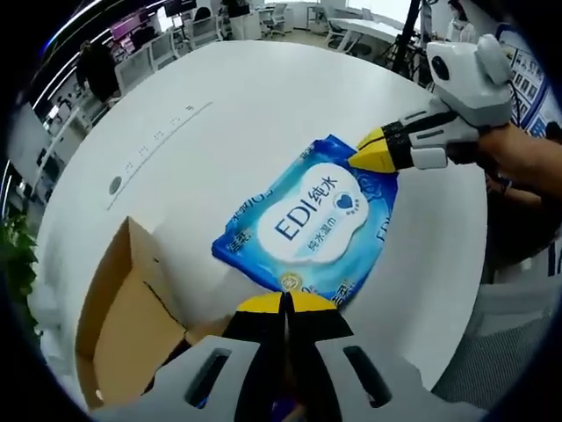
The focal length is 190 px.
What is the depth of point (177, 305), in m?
0.158
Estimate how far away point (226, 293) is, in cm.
16.6
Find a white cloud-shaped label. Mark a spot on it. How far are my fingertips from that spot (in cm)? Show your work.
Where the fingertips would meet: at (283, 281), depth ≈ 12.4 cm
White cloud-shaped label: at (311, 226), depth ≈ 15.3 cm
Forward = object depth - fingertip depth = 15.3 - 12.4 = 2.9 cm
Right of the fingertips ≈ 2.2 cm
Down from the fingertips ≈ -3.6 cm
Total distance = √(forward² + right² + down²) = √(2.9² + 2.2² + (-3.6)²) = 5.1 cm
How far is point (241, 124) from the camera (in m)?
0.262
